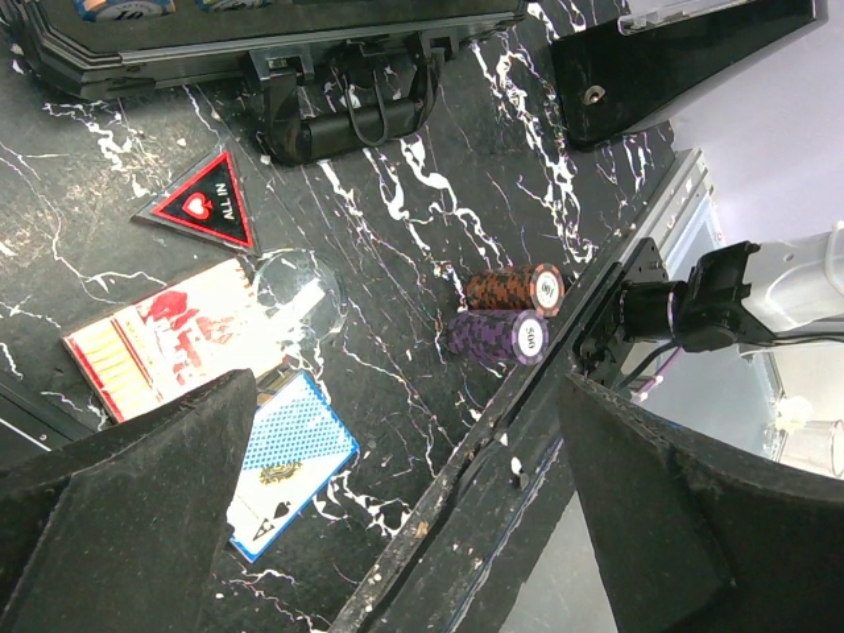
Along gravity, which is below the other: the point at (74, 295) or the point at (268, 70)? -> The point at (74, 295) is lower.
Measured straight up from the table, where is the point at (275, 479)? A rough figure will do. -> Its height is 22 mm.
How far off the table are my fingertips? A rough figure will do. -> The tips are 183 mm up.
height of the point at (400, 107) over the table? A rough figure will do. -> It's 23 mm up.
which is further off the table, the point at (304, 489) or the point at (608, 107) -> The point at (608, 107) is higher.
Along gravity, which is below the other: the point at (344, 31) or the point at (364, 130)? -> It's the point at (364, 130).
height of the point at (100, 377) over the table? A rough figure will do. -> Its height is 21 mm.
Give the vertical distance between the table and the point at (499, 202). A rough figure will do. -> It's 0 mm up.
